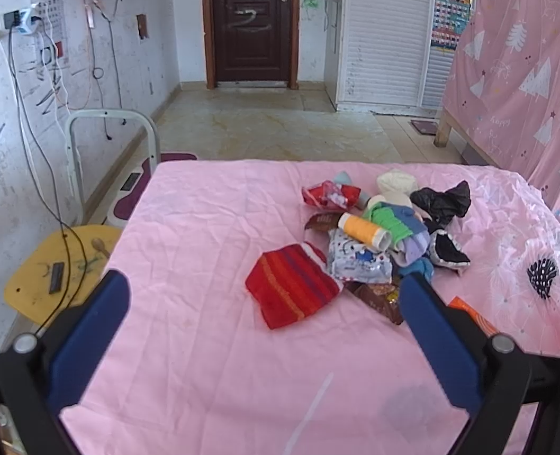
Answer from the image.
Find the depth of the worktop at x=206, y=382. Reply in plain English.
The camera's distance to the worktop at x=206, y=382 comes out to 212 millimetres.
Need to know if the red striped cloth at x=291, y=292 is further from the camera than point x=206, y=24.
no
Between the yellow roll at x=362, y=230 and point x=287, y=411, which is nearer the lens? Reply in plain English.
Of point x=287, y=411 and the yellow roll at x=362, y=230, the camera is closer to point x=287, y=411.
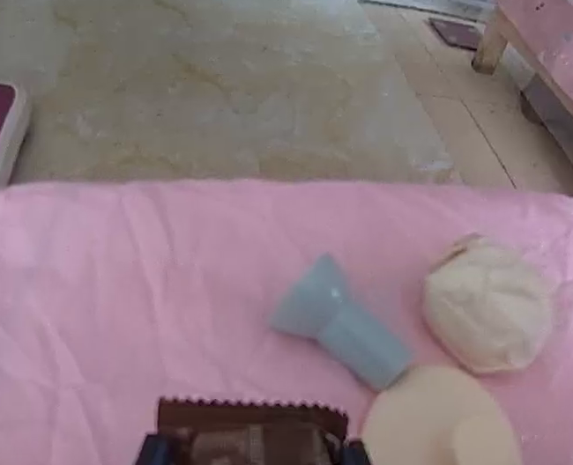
Find the depth of the grey-blue funnel-shaped cup at x=338, y=323. Reply in plain English.
The camera's distance to the grey-blue funnel-shaped cup at x=338, y=323 comes out to 180 millimetres.
Need to know if point x=412, y=52 is further from the camera than point x=119, y=340.
yes
Between point x=493, y=433 and point x=318, y=14, which is nearer the lens? Reply in plain English.
Of point x=318, y=14 and point x=493, y=433, the camera is closer to point x=493, y=433.
